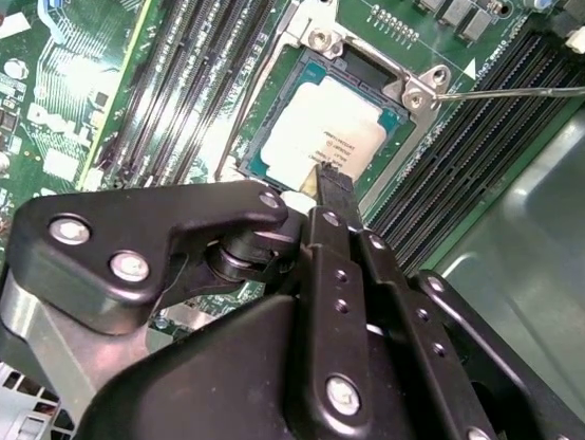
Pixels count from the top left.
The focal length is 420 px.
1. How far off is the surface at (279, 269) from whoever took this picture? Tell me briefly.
Around 0.121 metres.
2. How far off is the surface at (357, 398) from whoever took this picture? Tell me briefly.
Around 0.066 metres.
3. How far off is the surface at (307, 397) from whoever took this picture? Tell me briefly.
Around 0.062 metres.
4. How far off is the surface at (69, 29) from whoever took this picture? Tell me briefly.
Around 0.157 metres.
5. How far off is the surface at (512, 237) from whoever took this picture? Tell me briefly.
Around 0.188 metres.
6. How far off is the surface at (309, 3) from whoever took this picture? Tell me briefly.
Around 0.155 metres.
